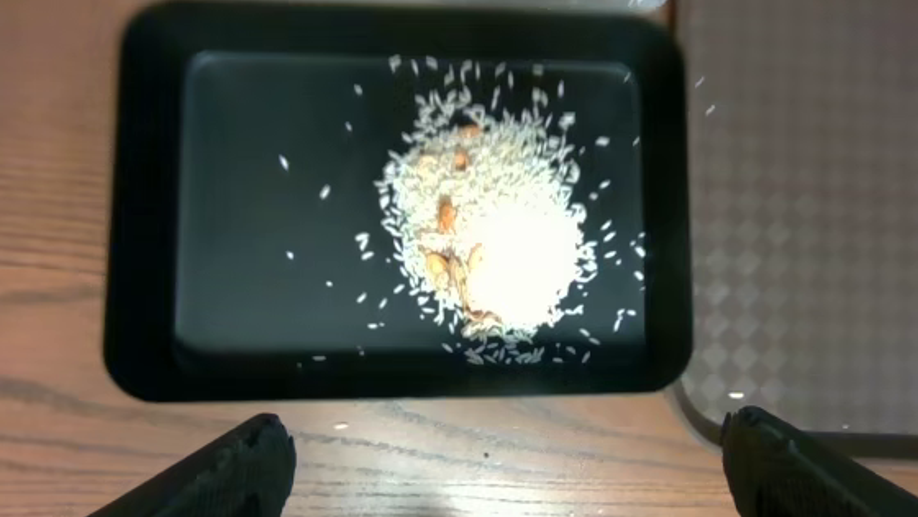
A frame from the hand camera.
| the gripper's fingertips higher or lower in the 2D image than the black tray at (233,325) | lower |
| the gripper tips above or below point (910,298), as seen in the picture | below |
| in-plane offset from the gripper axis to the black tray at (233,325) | 139mm left, then 83mm down |
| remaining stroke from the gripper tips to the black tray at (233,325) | 158mm |
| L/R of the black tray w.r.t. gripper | left |
